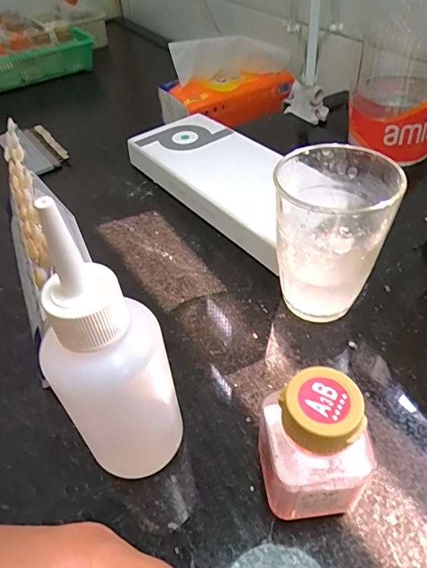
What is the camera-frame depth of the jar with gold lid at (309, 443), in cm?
17.9
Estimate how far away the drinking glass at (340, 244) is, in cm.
25.5
